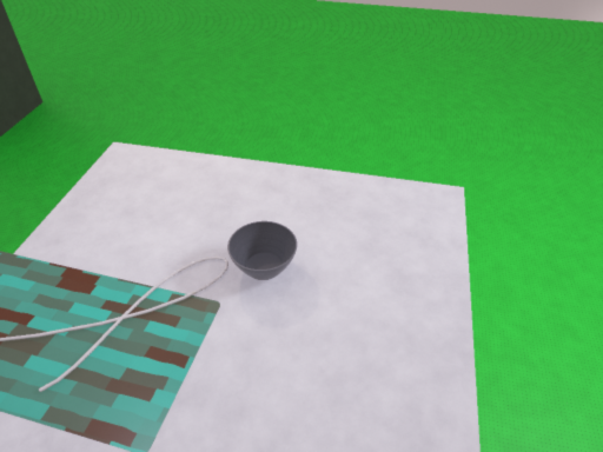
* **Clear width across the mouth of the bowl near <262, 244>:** 12.0 cm
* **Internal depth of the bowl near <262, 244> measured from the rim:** 5.6 cm
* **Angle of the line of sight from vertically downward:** 47°
